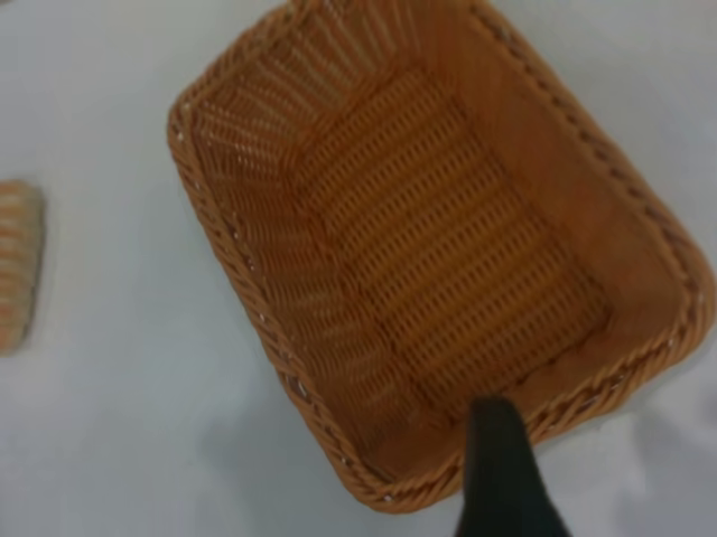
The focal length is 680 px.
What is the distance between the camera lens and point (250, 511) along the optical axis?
1.444 ft

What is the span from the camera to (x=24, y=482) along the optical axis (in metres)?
0.528

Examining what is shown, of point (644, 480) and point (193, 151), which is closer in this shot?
point (644, 480)

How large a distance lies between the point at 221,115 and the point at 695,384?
1.001ft

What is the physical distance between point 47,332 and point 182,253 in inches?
5.40

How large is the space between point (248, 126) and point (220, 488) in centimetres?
23.9

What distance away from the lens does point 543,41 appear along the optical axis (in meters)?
0.431

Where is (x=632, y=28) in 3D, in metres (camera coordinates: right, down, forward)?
(0.167, -0.147, 0.410)

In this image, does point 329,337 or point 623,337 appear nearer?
point 623,337

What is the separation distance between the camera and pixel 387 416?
38.2cm

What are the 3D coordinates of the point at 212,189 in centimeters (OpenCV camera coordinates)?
(-8.1, -4.9, 39.7)

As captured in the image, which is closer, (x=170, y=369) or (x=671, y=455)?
(x=671, y=455)

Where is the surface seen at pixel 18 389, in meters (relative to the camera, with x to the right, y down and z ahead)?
(-0.266, 0.093, 0.549)

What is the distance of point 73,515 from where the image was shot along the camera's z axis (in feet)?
1.651

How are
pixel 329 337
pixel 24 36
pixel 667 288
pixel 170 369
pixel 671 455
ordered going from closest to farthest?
pixel 667 288 → pixel 671 455 → pixel 329 337 → pixel 170 369 → pixel 24 36

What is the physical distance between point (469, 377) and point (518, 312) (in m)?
0.047

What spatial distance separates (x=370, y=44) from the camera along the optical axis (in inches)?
16.97

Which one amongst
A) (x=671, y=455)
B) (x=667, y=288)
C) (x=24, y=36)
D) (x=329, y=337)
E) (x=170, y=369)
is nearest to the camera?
(x=667, y=288)

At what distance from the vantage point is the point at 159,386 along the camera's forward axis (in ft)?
1.621

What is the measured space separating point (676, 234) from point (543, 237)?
0.110 metres

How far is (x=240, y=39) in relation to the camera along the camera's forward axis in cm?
39.3

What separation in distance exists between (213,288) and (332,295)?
0.364 feet

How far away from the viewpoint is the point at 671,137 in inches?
15.15
